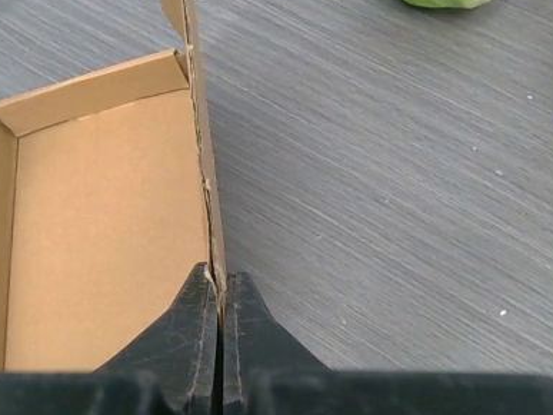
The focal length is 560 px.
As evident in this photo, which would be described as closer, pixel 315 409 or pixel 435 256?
pixel 315 409

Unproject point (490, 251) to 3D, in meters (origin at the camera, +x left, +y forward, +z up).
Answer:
(-0.128, 0.345, -0.026)

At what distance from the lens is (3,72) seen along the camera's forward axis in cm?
39.3

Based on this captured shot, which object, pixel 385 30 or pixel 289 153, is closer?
pixel 289 153

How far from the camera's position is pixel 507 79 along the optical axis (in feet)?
1.294

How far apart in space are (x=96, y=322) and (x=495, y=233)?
242mm

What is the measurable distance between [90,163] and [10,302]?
9.6 cm

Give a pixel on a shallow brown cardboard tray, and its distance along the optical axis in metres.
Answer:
(102, 228), 0.324 metres

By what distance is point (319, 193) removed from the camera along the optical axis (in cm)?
35.8

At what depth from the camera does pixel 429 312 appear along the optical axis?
329 millimetres

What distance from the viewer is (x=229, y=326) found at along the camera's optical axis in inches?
3.96

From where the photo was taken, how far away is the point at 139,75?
338 millimetres

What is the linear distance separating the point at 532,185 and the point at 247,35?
0.217 metres

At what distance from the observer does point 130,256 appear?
31.5 centimetres

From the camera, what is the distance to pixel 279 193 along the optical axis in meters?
0.357

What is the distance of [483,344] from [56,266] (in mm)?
249

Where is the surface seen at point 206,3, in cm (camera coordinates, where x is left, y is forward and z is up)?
(5.3, 41.9, 15.3)

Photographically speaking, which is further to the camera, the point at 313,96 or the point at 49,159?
the point at 313,96
